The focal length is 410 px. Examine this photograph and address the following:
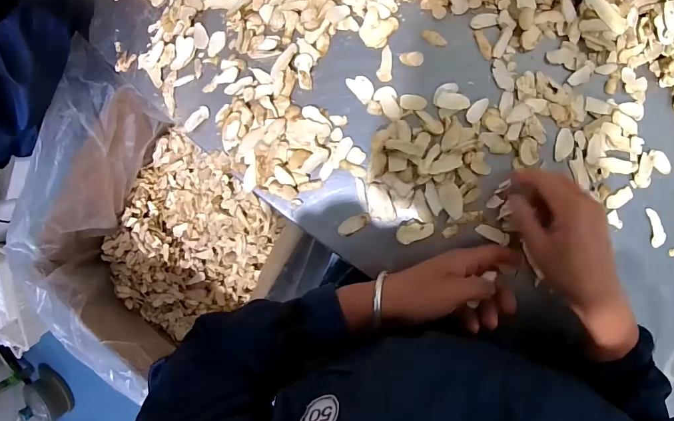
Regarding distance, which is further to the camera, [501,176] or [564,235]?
[501,176]

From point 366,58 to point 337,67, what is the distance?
0.032 m

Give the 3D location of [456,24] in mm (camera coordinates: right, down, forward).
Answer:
(120, -194, 379)

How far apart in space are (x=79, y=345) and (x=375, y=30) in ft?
2.306

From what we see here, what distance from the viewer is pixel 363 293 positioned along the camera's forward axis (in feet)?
1.174

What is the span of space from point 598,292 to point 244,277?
0.666m

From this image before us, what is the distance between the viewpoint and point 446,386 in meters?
0.241

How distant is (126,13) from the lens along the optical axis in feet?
1.474

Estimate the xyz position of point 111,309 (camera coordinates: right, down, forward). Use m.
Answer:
(-0.471, 0.210, 0.731)

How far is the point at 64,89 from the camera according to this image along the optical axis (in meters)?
0.544

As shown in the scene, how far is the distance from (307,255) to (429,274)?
0.244 m

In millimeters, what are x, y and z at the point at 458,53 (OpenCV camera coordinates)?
(122, -160, 382)

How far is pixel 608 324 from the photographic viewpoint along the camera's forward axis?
282 millimetres

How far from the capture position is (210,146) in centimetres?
44.3

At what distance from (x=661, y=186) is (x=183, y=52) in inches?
22.78

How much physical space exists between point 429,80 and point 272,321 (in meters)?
0.285

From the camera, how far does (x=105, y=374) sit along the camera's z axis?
58.1cm

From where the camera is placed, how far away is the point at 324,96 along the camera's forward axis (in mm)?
409

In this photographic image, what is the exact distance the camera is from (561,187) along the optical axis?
301 millimetres
